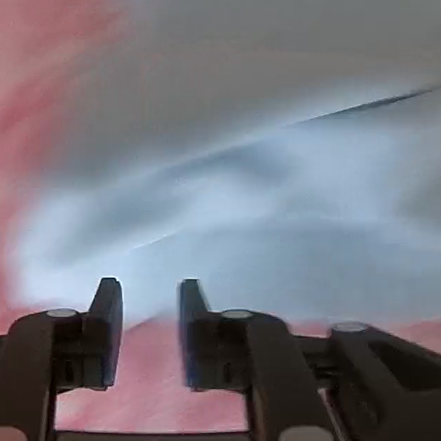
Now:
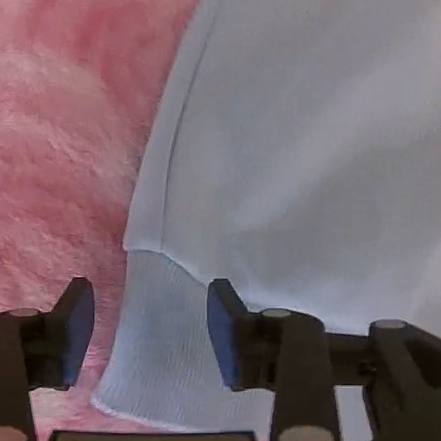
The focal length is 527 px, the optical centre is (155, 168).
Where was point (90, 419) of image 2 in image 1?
out of view
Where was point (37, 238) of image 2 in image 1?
hidden
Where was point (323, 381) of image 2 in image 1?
on the gripper
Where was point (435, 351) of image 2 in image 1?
on the gripper
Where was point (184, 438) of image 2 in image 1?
on the gripper
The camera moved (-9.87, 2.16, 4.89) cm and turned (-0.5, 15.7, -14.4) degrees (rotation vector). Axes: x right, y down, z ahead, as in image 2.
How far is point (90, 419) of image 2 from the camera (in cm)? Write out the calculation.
In image 1: out of view, so can't triangulate
Depth by eye ~ 15.6 cm
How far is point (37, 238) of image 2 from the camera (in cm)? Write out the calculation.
In image 1: hidden, so can't triangulate
Depth by eye ~ 17.0 cm
